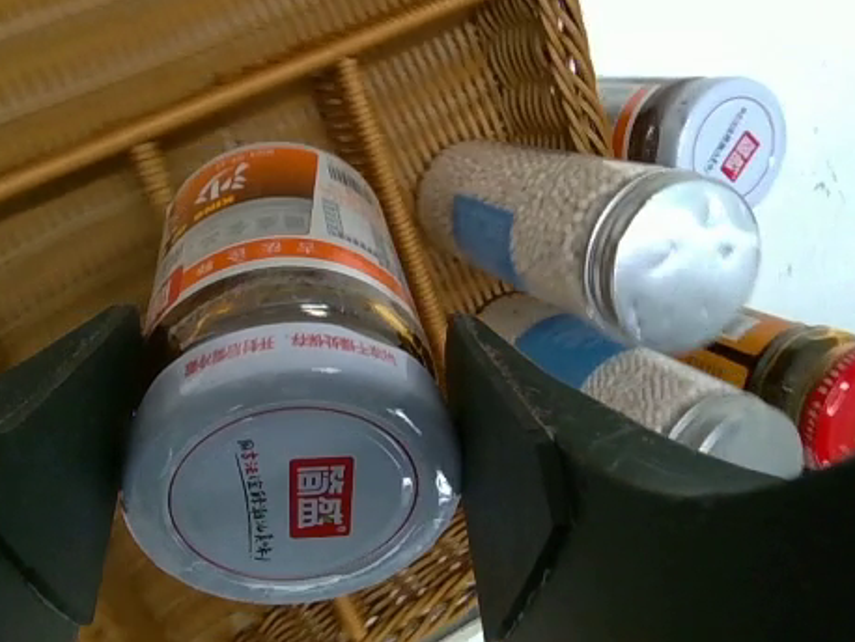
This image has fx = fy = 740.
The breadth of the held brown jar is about 5 cm.
